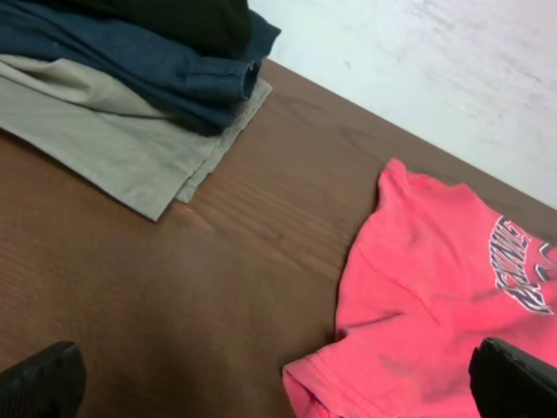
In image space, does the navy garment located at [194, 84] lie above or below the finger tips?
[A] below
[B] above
[B] above
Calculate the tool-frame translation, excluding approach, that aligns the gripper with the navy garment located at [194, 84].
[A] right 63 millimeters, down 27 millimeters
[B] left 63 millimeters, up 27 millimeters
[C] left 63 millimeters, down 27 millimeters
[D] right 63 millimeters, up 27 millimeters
[B] left 63 millimeters, up 27 millimeters
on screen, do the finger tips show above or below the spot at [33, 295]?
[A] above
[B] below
[B] below
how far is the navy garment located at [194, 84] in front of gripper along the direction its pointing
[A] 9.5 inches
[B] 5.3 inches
[A] 9.5 inches
